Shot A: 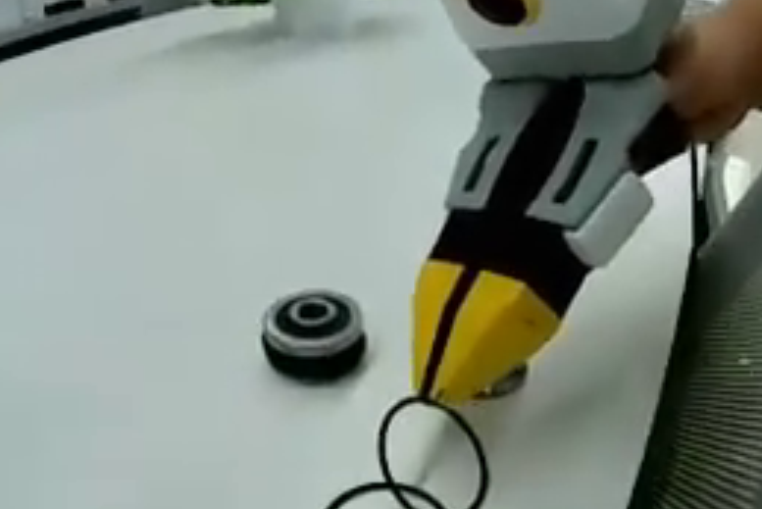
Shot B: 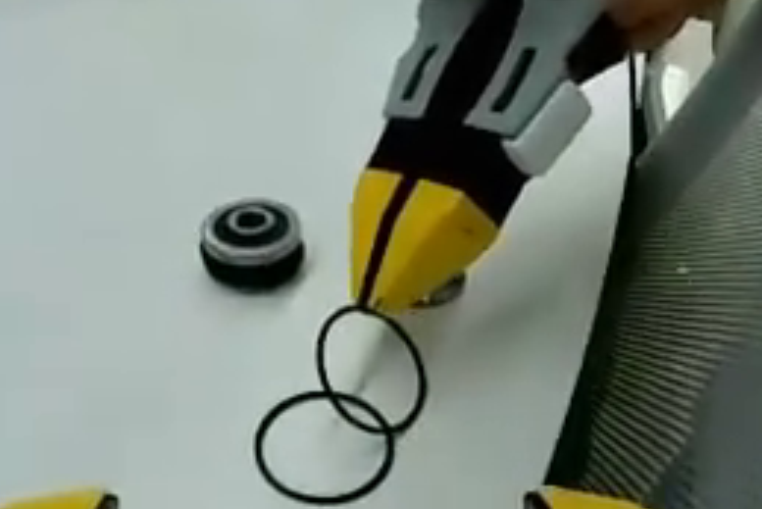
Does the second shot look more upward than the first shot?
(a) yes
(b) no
b

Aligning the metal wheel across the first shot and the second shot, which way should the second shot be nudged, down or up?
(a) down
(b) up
a

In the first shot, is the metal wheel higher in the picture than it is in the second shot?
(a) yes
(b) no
b

